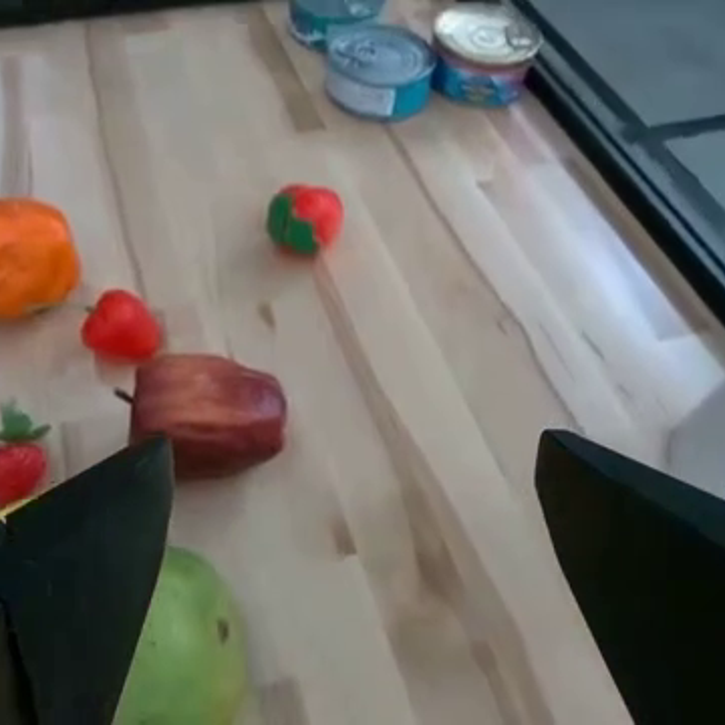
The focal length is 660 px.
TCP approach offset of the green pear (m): 0.078
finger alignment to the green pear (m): 0.053 to the left, 0.128 down
